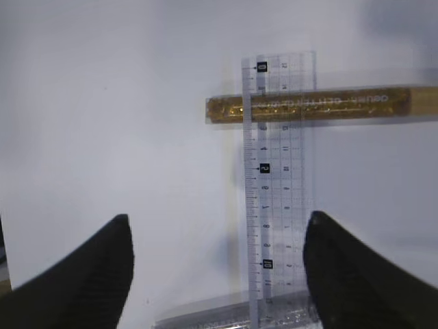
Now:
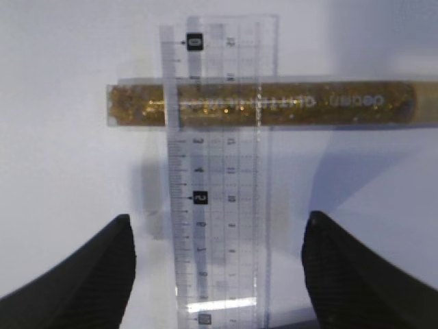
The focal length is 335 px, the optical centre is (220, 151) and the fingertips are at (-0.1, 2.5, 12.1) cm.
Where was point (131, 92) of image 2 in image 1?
[221, 101]
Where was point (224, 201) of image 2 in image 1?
[281, 170]
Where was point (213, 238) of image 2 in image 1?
[273, 198]
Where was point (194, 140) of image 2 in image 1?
[261, 128]
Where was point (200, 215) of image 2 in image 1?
[264, 181]
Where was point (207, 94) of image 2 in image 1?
[269, 99]
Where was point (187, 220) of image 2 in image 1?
[255, 184]
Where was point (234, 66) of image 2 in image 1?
[286, 80]
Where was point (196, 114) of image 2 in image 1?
[262, 112]
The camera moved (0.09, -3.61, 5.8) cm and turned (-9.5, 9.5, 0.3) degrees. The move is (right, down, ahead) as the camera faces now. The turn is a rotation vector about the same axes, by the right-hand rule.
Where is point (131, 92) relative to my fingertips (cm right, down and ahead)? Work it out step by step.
In image 1: (221, 101)
Lens distortion: small
Corrected for the turn = (221, 101) rotated by (9.5, -9.5, -0.3) degrees = (163, 41)
Disparity in y = 41 - 92 = -51 px
Pixels from centre = 41 - 151 = -110 px
Depth = (focal length * move down - pixels from centre * move ahead) / disparity = (335 * (-3.61) - (-110) * 5.8) / (-51) = (-1209.35 - (-638)) / (-51) = -571.35 / (-51) = 11.2 cm
Right of the camera = (x - centre x) * depth / focal length = (131 - 220) * 11.2 / 335 = -3.0 cm
Down from the camera = (y - centre y) * depth / focal length = (92 - 151) * 11.2 / 335 = -2.0 cm
From the fingertips = (right, down, depth) - fingertips = (-3.0, -2.0, 11.2) - (-0.1, 2.5, 12.1) = (-2.9, -4.5, -0.9) cm
Between the fingers? no
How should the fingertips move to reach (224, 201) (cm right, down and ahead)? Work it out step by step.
In image 1: (281, 170)
Lens distortion: small
Corrected for the turn = (281, 170) rotated by (9.5, -9.5, -0.3) degrees = (225, 114)
Disparity in y = 114 - 201 = -87 px
Pixels from centre = 114 - 151 = -37 px
Depth = (focal length * move down - pixels from centre * move ahead) / disparity = (335 * (-3.61) - (-37) * 5.8) / (-87) = (-1209.35 - (-214.6)) / (-87) = -994.75 / (-87) = 11.4 cm
Right of the camera = (x - centre x) * depth / focal length = (224 - 220) * 11.4 / 335 = 0.1 cm
Down from the camera = (y - centre y) * depth / focal length = (201 - 151) * 11.4 / 335 = 1.7 cm
From the fingertips = (right, down, depth) - fingertips = (0.1, 1.7, 11.4) - (-0.1, 2.5, 12.1) = (0.2, -0.8, -0.7) cm
Between the fingers? maybe
